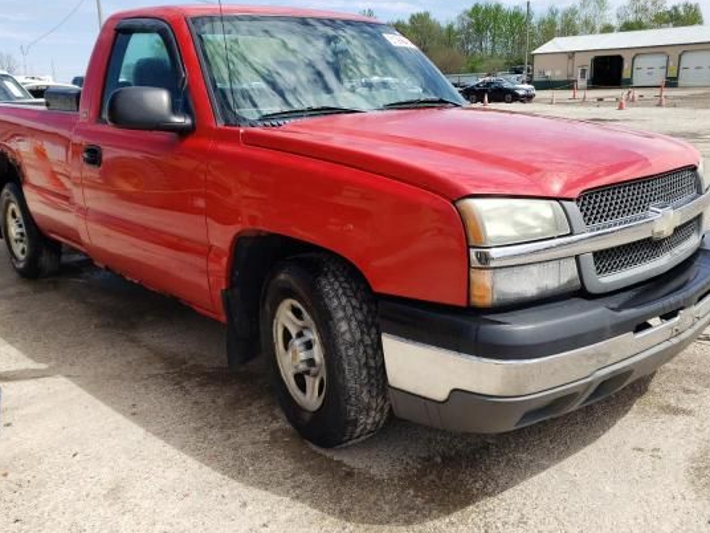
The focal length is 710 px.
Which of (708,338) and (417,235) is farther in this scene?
(708,338)

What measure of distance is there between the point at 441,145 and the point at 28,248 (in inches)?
162

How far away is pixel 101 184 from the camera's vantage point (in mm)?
3979

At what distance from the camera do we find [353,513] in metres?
2.58

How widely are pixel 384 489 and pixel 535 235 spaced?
45.1 inches

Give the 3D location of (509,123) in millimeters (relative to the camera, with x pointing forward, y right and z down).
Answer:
(3156, 684, -632)

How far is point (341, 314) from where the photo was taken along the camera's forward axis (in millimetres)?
2594

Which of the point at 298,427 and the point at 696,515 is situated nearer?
the point at 696,515

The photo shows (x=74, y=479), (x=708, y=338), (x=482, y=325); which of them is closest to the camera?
(x=482, y=325)

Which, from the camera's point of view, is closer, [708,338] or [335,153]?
[335,153]

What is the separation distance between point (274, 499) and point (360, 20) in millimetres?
2684

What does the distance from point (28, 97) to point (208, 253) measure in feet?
25.1

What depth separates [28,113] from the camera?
5.00m

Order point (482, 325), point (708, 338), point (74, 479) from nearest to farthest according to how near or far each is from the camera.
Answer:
point (482, 325) → point (74, 479) → point (708, 338)

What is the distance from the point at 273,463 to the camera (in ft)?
9.58

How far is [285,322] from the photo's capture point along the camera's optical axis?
2997mm

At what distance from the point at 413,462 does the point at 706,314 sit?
132 centimetres

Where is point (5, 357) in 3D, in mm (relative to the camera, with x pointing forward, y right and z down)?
(4163, -2034, 528)

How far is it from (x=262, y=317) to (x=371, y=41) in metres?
1.73

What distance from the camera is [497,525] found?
2.49m

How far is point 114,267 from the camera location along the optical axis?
428 cm

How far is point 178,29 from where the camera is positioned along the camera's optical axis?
3.43 m

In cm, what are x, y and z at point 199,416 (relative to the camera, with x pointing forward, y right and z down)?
(334, -73, 70)
